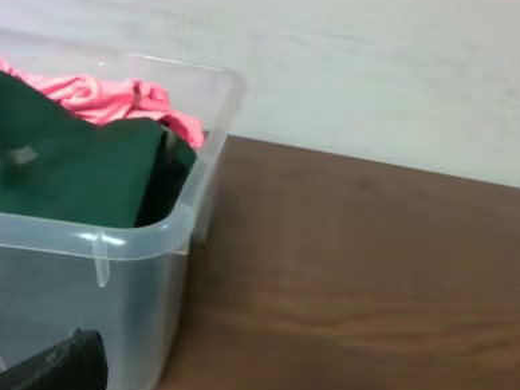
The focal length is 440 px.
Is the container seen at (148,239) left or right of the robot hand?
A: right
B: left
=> B: left
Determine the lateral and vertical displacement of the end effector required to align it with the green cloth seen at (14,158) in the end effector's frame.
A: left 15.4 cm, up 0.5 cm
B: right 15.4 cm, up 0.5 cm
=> A: left 15.4 cm, up 0.5 cm
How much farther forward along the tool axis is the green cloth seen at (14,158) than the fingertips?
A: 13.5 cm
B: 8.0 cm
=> A: 13.5 cm
